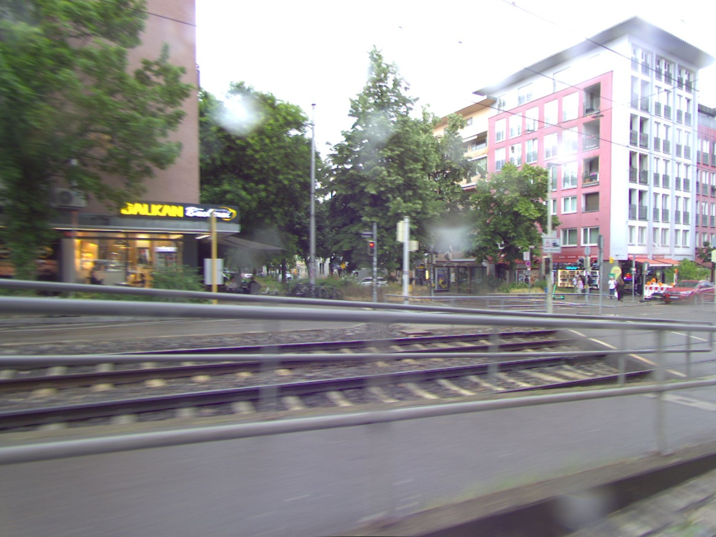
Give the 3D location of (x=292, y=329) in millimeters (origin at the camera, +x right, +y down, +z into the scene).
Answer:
(-1581, 1423, 10782)

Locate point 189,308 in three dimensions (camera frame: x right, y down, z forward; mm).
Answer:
(-5853, 1327, 15458)

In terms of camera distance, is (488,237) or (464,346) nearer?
(464,346)

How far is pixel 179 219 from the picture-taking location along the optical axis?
18.0 meters

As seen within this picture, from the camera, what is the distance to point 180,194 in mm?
18907

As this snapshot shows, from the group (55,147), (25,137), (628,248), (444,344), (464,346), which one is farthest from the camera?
(628,248)

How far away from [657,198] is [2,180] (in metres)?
44.6

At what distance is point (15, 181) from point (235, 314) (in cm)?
742

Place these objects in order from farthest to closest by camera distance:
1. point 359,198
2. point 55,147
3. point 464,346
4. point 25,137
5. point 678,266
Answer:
point 678,266
point 359,198
point 25,137
point 55,147
point 464,346

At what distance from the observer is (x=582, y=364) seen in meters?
8.64

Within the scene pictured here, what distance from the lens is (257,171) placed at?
24194 mm

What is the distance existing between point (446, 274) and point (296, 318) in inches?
1223

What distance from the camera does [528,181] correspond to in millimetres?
33754

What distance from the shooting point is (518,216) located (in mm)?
34160

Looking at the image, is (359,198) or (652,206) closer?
(359,198)

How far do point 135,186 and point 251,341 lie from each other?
8589 millimetres

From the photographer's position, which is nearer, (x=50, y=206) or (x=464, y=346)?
(x=464, y=346)

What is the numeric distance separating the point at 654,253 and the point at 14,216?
43.7 metres

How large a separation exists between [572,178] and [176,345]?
127 feet

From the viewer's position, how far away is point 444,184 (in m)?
41.4

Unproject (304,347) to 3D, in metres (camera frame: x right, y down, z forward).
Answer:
(-1.14, 1.61, 9.34)

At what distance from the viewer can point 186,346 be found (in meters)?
9.02

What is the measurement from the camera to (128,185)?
49.0 feet
